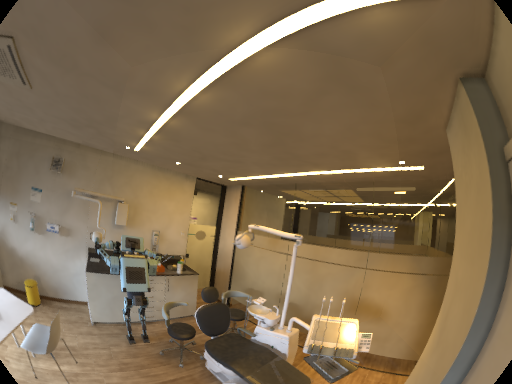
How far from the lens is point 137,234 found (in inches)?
101.80

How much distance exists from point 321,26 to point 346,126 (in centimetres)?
73.0

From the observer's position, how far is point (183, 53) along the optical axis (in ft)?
1.987

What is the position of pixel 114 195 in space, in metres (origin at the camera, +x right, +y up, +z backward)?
(-2.238, -0.055, -2.318)

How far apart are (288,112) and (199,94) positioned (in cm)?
53.6

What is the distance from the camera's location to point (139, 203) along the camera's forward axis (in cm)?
263.8

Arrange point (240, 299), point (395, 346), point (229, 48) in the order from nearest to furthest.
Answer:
point (229, 48)
point (395, 346)
point (240, 299)

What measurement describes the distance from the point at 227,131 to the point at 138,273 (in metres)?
1.826

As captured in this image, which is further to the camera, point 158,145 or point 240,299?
point 240,299

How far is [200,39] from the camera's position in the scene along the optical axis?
20.99 inches

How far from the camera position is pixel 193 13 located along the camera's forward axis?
40.2 centimetres

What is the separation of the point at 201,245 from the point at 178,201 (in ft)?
3.375

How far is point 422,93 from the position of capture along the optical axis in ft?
1.741

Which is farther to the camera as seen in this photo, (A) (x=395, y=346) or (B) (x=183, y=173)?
(B) (x=183, y=173)

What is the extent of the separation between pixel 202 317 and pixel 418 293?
253.5cm

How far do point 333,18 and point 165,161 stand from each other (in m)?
2.689

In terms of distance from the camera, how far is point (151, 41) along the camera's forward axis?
1.664 ft

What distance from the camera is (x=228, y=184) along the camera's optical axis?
12.528 ft

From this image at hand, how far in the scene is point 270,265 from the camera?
2848 millimetres

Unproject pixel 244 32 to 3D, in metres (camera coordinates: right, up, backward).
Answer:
(-0.042, 0.588, -0.500)

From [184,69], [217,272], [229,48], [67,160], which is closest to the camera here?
[229,48]

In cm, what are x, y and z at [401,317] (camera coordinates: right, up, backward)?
(174.2, -150.2, -134.2)

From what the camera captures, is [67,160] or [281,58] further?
[67,160]
